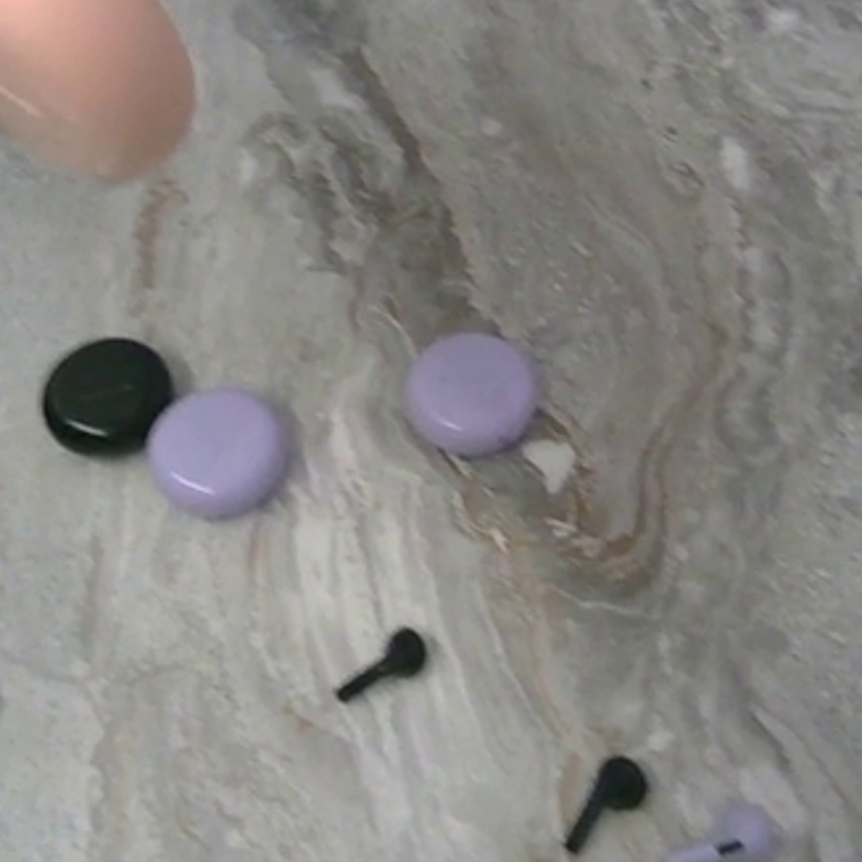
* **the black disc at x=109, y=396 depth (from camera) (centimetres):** 38
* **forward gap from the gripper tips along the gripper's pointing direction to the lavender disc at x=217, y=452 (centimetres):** 25
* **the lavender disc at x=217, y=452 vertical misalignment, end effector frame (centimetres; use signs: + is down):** 12
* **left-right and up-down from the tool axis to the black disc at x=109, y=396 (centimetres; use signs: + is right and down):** -13, 11
